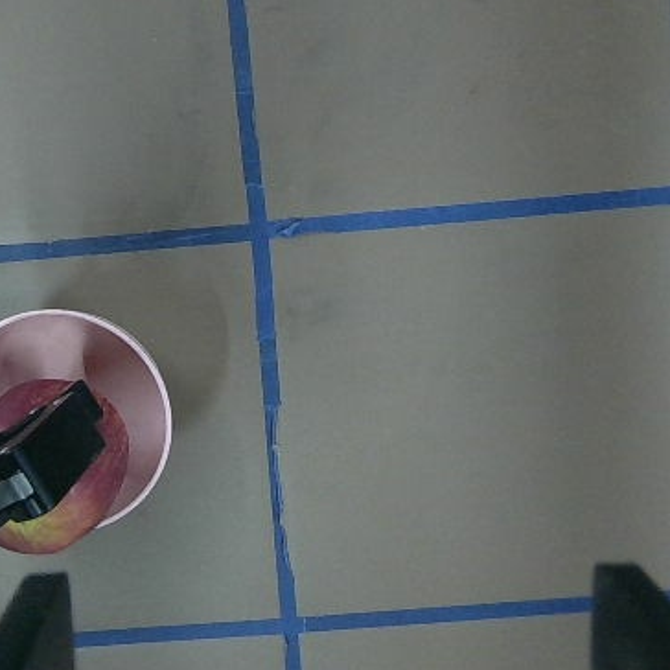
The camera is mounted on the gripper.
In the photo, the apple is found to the left of the gripper.
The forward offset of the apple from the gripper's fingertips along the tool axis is 24 centimetres.
